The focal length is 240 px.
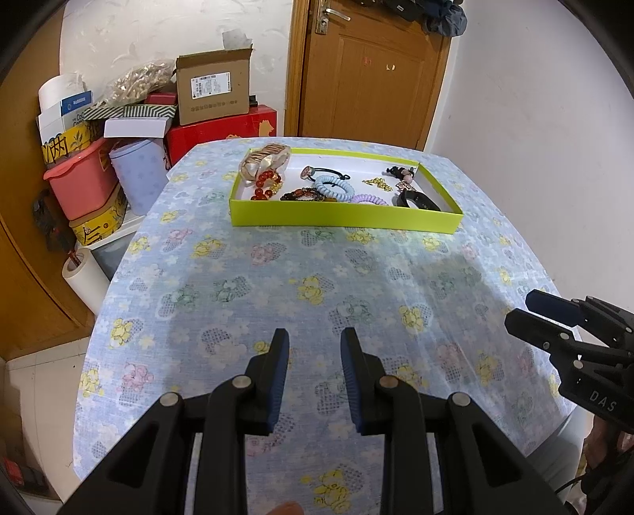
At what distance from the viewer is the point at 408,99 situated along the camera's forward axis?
100.7 cm

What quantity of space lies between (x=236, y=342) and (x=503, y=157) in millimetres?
1426

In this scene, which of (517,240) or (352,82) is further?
(352,82)

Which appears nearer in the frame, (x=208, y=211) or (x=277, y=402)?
(x=277, y=402)

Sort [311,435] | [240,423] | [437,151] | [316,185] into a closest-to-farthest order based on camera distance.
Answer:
[240,423], [311,435], [316,185], [437,151]

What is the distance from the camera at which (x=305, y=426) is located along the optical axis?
0.134m

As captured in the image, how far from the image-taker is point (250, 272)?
8.40 inches

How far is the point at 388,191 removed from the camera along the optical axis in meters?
0.333

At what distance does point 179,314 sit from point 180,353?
0.036 m

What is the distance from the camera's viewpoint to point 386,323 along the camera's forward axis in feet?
0.624

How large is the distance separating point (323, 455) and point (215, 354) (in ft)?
0.338

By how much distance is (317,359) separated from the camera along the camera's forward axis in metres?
0.166

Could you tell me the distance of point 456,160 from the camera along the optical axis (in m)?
1.195

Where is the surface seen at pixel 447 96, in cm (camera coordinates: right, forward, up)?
(82.3, 104.9, 108.3)

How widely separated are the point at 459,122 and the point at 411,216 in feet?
4.518

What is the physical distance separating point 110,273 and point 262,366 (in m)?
0.989

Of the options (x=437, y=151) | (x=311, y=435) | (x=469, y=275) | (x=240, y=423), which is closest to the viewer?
(x=240, y=423)

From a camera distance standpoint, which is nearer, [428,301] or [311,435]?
[311,435]

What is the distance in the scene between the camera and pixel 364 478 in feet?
0.361

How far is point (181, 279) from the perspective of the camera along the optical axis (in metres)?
0.201

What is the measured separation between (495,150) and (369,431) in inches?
57.18

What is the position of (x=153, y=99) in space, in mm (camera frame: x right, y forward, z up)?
(-481, 471, 518)

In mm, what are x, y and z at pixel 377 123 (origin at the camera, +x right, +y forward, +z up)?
(329, 1071, 770)
